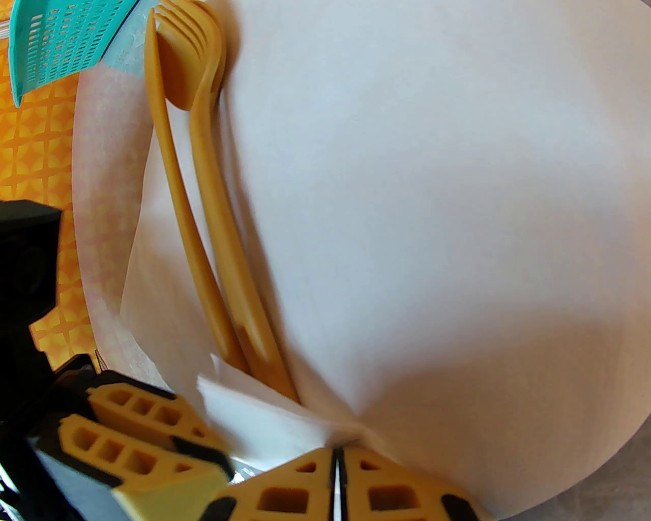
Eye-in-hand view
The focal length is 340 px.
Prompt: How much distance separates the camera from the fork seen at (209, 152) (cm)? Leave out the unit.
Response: 8.9

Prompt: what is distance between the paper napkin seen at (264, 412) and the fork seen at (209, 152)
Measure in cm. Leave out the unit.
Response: 7.6

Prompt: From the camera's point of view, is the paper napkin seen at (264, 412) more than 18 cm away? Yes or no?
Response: No

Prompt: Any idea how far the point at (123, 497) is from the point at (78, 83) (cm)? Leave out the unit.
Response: 64.0

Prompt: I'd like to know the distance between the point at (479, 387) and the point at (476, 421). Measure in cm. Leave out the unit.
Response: 0.8

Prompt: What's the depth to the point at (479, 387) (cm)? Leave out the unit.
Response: 6.1

